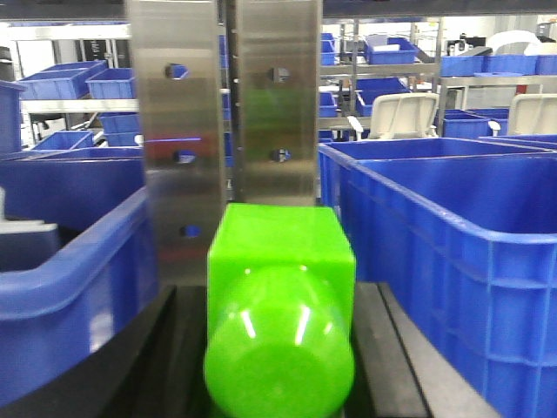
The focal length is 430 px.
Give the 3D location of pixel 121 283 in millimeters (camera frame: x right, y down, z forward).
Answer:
(-101, 64, 294)

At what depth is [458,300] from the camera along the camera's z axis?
302mm

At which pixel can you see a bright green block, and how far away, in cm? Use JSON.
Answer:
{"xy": [280, 287], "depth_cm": 8.8}

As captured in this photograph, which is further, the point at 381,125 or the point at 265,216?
the point at 381,125

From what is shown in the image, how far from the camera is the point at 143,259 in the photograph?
33.3 cm

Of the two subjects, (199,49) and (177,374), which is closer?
(177,374)

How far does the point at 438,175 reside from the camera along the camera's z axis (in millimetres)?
636

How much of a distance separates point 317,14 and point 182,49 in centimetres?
8.0

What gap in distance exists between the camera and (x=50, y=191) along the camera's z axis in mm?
652

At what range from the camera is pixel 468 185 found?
642 millimetres

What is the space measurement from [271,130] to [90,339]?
0.16 m

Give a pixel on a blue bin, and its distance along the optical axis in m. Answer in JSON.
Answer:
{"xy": [452, 252], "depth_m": 0.305}

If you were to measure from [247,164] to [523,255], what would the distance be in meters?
0.17

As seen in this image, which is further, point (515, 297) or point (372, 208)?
point (372, 208)

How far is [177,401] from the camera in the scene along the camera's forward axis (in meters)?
0.08

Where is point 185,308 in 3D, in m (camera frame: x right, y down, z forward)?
(-0.021, 0.029, 0.106)

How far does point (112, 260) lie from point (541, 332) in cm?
26.6

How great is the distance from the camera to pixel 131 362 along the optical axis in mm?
81

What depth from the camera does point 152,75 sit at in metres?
0.25
